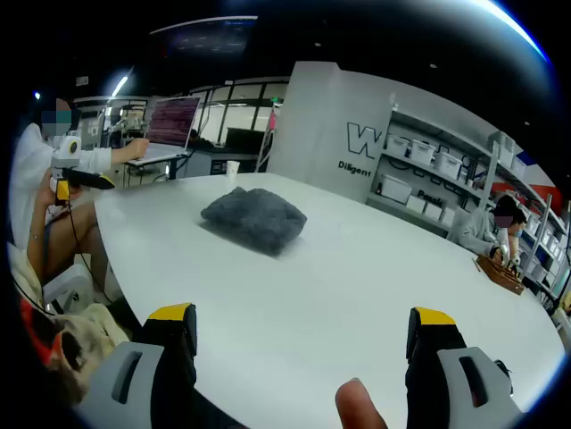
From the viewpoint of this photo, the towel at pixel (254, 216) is 40 cm away.
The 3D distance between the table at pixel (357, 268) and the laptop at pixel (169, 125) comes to 89 cm.
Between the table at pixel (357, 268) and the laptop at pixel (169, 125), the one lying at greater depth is the laptop.
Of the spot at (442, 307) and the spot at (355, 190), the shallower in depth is the spot at (442, 307).
